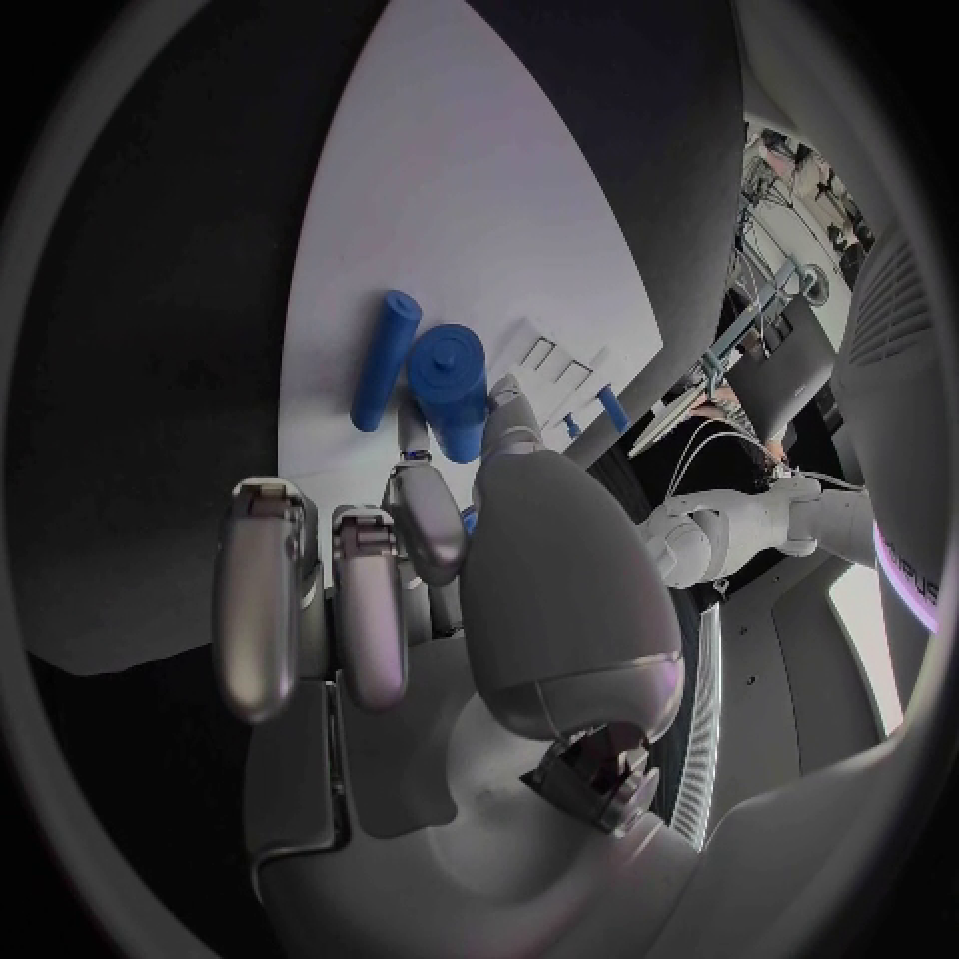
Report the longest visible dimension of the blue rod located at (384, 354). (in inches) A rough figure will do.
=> approx. 2in
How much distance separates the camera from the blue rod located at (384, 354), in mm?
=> approx. 87mm
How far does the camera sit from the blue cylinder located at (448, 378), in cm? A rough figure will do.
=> approx. 10cm
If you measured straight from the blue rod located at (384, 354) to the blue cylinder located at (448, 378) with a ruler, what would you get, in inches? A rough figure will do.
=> approx. 1in
